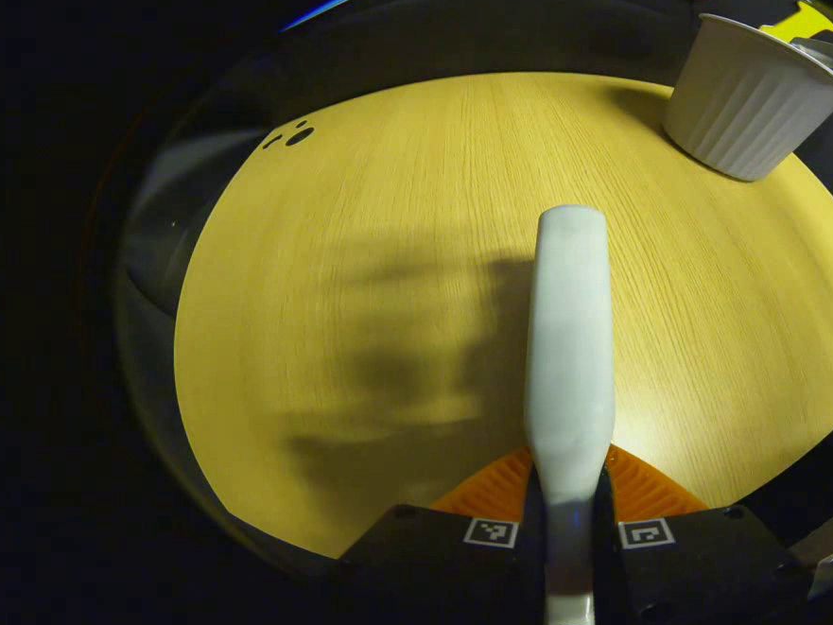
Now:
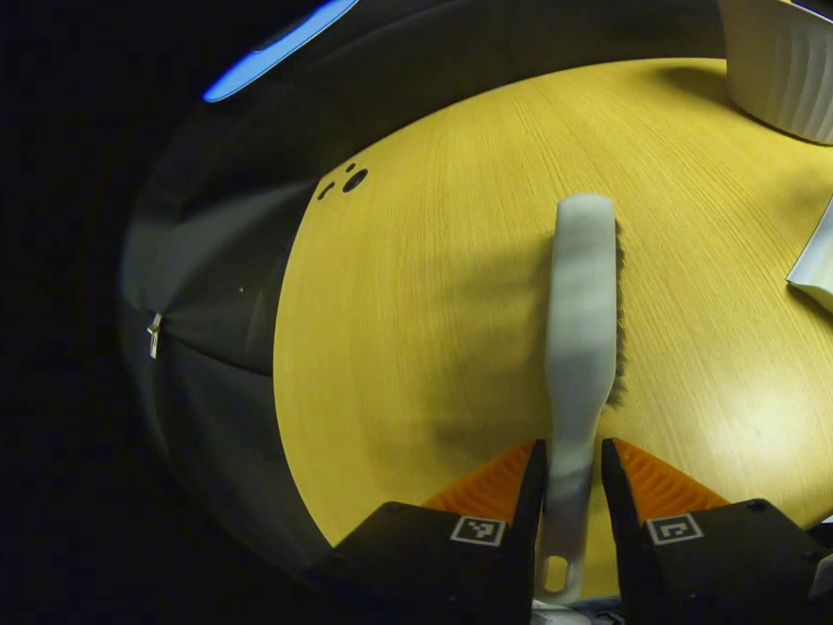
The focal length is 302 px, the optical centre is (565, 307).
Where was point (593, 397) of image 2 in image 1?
moved
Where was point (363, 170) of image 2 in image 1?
[310, 129]
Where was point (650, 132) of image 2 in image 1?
[570, 142]
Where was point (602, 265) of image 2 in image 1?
moved
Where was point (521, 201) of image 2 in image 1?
[431, 181]
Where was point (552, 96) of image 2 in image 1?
[499, 95]
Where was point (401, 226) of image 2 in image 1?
[323, 186]
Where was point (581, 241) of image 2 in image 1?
moved
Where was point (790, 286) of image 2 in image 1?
moved
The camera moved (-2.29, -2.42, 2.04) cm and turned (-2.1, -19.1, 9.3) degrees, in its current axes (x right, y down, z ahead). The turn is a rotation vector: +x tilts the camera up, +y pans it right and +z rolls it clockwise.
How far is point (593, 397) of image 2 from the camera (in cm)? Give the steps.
In image 1: it moved, so can't triangulate
Depth ≈ 13.3 cm
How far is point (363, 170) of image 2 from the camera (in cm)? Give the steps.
In image 1: (310, 129)
Lens distortion: too large to triangulate
Depth ≈ 35.7 cm
